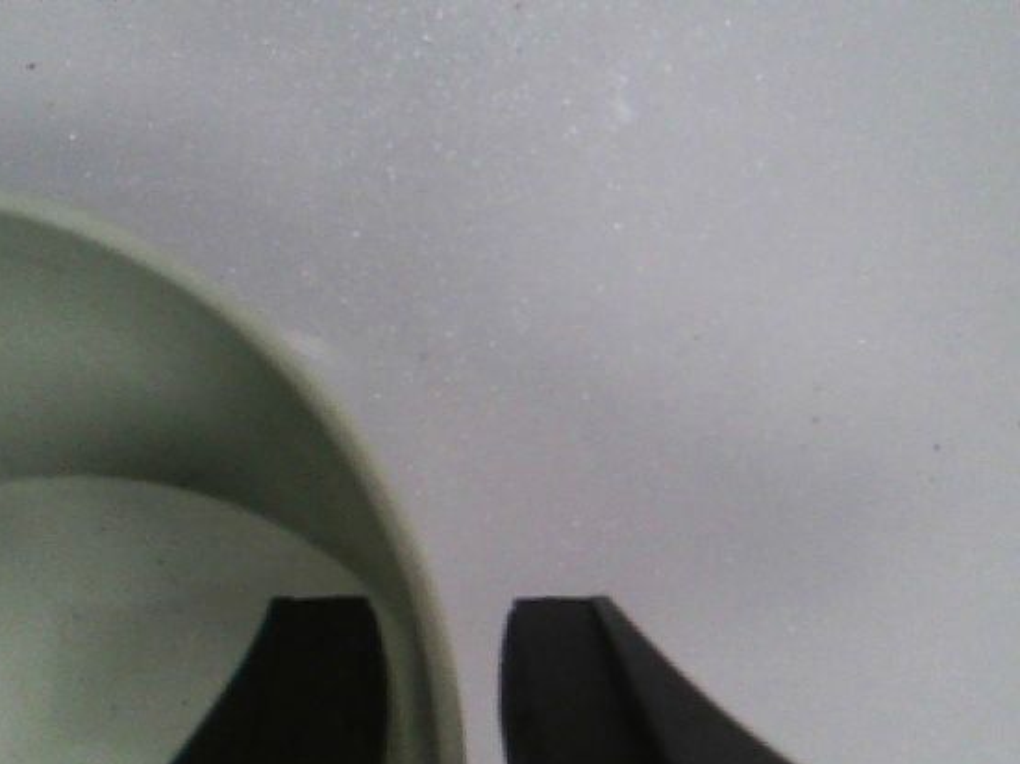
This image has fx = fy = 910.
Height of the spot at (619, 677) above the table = 5.9 cm.
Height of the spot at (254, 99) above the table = 0.0 cm.
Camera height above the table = 15.6 cm.
